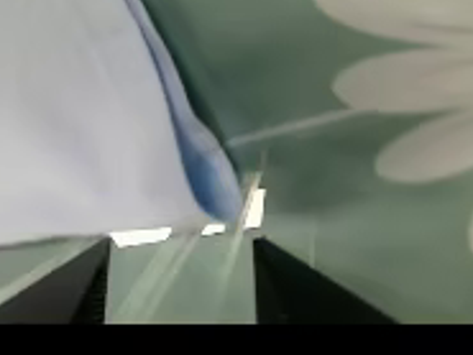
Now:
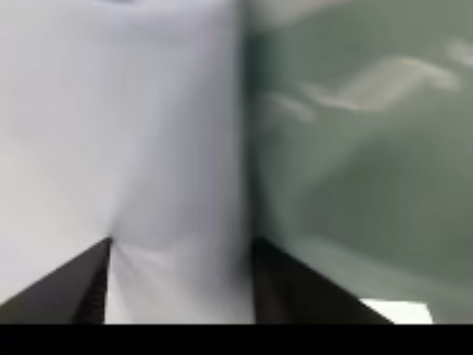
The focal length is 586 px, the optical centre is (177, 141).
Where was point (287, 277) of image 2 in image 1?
on the gripper
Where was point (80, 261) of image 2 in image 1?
on the gripper
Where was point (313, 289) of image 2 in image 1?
on the gripper
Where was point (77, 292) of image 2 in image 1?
on the gripper
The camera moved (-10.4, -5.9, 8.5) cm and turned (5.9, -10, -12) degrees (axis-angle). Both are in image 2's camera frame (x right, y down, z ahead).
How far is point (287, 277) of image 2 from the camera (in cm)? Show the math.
Match in image 1: it moves with the camera, so can't triangulate
Depth ≈ 16.0 cm
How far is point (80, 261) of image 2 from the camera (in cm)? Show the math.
Match in image 1: it moves with the camera, so can't triangulate
Depth ≈ 17.0 cm
